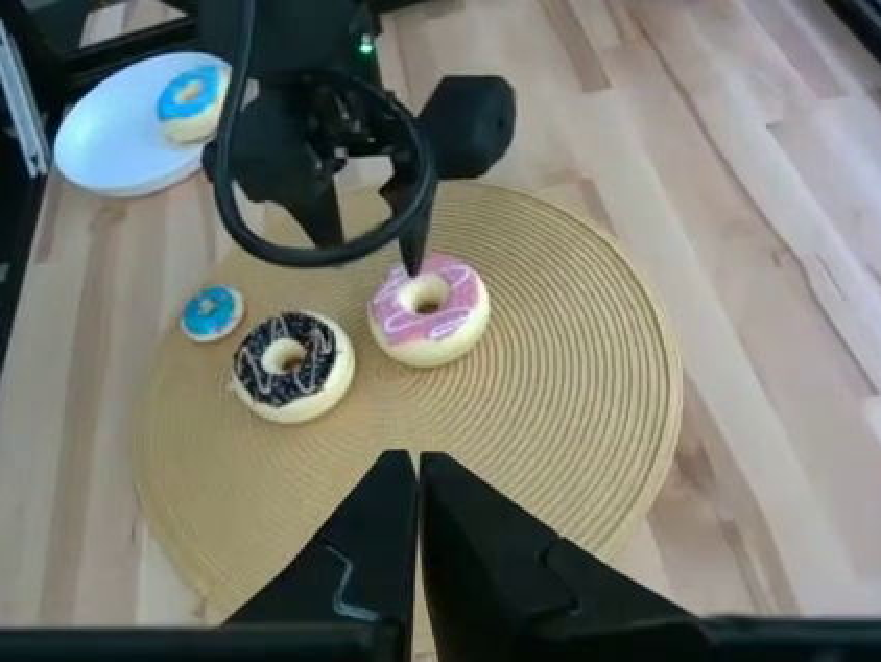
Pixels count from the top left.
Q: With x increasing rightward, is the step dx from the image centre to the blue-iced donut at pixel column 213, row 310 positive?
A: No
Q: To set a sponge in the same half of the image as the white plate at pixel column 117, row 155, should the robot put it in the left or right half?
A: Left
